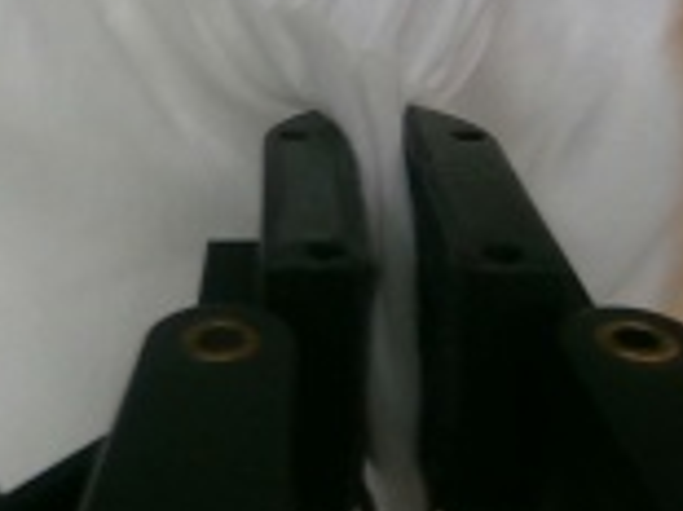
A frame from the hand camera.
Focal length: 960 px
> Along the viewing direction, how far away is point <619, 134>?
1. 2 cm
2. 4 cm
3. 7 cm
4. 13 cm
4
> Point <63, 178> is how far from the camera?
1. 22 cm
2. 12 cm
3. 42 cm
2
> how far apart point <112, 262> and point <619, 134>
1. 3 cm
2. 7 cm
2
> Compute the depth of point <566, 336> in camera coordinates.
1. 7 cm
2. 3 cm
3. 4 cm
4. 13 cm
1
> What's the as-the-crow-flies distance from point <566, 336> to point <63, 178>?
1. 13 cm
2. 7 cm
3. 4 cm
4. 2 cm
2
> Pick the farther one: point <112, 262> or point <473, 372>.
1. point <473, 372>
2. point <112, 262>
2
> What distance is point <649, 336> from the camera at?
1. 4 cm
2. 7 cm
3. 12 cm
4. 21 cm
2
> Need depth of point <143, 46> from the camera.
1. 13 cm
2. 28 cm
1
